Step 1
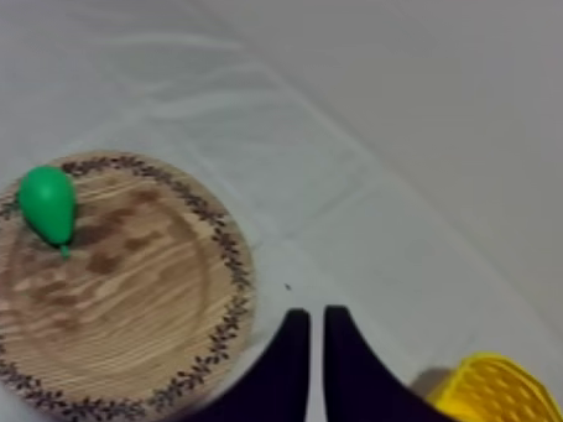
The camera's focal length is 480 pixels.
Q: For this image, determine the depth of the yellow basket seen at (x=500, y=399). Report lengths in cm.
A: 44.1 centimetres
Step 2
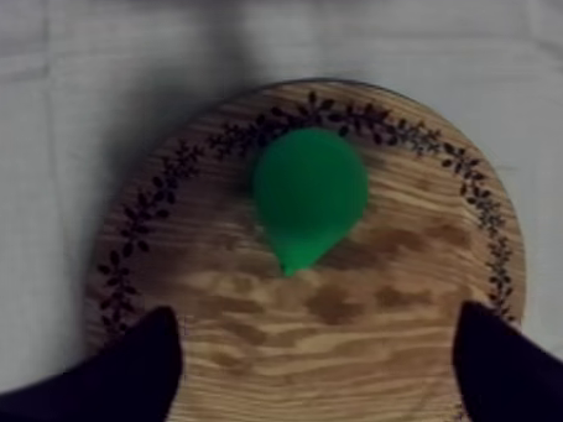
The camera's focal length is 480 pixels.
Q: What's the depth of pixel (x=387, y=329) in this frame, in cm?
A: 31.7 centimetres
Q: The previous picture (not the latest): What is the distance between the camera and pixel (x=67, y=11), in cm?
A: 65.8 centimetres
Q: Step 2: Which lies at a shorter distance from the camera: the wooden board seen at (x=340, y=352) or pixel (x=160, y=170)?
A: Pixel (x=160, y=170)
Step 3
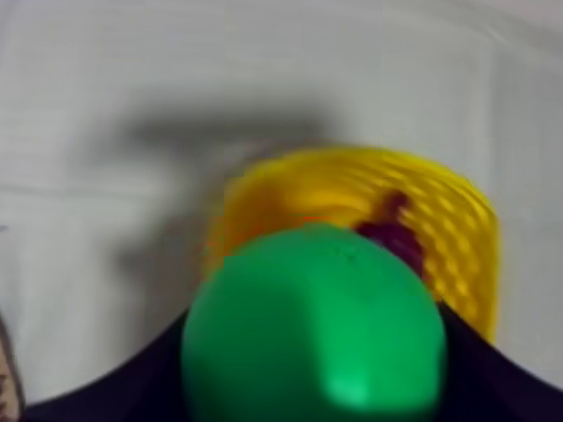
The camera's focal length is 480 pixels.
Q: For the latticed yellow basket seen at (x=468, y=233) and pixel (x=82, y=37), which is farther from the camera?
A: Pixel (x=82, y=37)
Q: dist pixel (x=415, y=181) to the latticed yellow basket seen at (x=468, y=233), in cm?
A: 5.2 centimetres
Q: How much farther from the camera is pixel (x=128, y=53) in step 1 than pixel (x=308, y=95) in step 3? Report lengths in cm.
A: 27.1 centimetres
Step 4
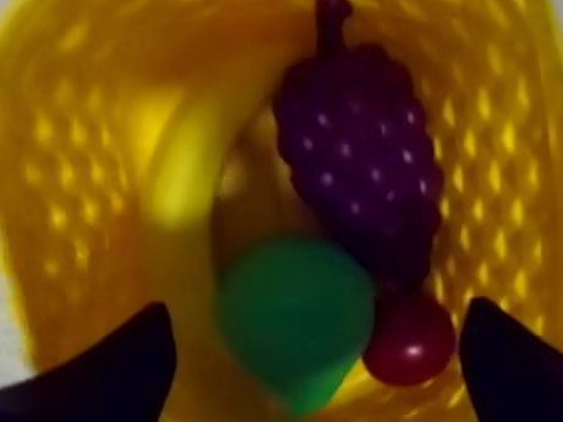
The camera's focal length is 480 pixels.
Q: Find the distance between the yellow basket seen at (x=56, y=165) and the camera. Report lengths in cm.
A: 13.5 centimetres
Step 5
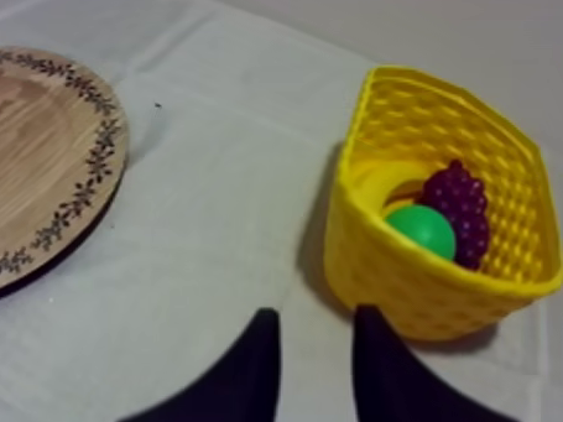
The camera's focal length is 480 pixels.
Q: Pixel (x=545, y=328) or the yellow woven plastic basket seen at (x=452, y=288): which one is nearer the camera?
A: The yellow woven plastic basket seen at (x=452, y=288)
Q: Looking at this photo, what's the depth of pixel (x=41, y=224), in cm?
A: 31.8 centimetres
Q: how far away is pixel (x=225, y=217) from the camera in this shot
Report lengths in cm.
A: 37.9 centimetres
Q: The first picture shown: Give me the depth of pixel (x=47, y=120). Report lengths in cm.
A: 54.3 centimetres
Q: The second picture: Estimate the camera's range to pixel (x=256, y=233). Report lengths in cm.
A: 29.4 centimetres
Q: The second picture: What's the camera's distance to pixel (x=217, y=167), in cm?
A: 27.8 centimetres
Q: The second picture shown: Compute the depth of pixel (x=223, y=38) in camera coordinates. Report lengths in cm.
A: 27.0 centimetres
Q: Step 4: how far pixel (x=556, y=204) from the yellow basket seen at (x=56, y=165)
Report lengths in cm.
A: 16.5 centimetres
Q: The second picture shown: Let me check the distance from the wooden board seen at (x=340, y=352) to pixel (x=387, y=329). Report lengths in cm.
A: 3.6 centimetres
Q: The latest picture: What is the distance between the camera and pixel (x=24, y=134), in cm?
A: 37.5 centimetres
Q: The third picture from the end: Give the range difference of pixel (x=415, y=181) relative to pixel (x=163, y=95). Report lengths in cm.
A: -7.7 centimetres
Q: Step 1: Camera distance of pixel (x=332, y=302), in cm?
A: 51.9 centimetres
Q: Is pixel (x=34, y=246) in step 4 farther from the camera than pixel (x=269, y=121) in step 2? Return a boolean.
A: False
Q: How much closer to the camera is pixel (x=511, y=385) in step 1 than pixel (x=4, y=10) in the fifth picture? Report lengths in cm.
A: 6.7 centimetres
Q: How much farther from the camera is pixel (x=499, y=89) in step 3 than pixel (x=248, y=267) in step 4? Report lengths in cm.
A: 22.7 centimetres
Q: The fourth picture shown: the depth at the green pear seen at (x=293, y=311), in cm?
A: 16.6 centimetres
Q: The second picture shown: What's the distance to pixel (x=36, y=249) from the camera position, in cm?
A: 27.2 centimetres
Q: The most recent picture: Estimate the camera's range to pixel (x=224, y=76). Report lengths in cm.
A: 50.2 centimetres
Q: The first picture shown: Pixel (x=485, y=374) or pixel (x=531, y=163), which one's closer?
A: Pixel (x=485, y=374)
